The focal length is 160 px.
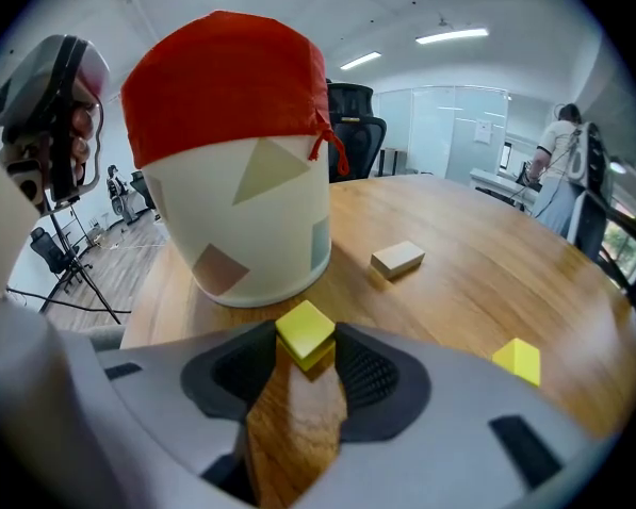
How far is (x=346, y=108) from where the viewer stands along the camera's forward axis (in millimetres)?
607

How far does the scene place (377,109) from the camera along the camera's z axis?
341.6cm

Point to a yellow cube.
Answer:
(519, 360)

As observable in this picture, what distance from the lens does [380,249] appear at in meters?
0.21

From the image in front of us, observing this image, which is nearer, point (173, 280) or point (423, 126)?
point (173, 280)

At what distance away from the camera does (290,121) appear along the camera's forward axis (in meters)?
0.07

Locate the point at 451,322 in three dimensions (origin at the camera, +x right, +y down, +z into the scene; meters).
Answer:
(0.121, 0.062, 0.119)

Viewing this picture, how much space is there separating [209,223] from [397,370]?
0.12 metres

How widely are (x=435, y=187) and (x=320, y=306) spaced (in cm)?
58.4

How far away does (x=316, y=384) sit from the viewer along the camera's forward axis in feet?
0.30

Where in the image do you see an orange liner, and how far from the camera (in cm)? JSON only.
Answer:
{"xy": [232, 113], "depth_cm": 5.4}

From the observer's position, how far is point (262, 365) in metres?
0.08

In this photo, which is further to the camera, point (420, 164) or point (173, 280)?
point (420, 164)

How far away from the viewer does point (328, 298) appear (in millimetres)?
150

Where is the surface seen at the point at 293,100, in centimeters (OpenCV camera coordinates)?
(-1.2, -8.2, 6.4)

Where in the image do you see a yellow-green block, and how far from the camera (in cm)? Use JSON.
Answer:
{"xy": [305, 331], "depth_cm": 10.7}

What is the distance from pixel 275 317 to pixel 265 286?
30mm

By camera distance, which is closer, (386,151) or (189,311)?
(189,311)

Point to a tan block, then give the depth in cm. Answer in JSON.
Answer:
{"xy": [397, 260], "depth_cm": 16.7}

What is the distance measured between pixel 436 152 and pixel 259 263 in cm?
457.1

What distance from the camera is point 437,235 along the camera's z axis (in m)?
0.23
